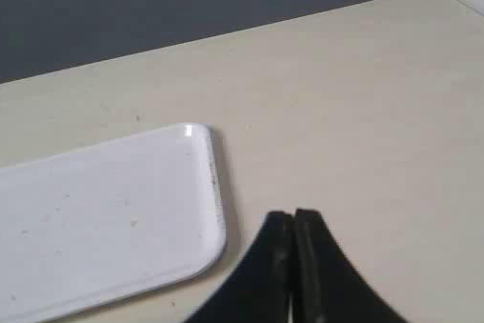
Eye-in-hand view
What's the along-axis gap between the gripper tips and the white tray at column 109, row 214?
9.3 inches in the pointing direction.
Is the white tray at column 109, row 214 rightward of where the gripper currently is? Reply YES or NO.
NO
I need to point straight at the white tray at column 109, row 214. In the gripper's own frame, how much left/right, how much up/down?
It's 6.0 inches to the left and 5.4 inches down in the gripper's frame.
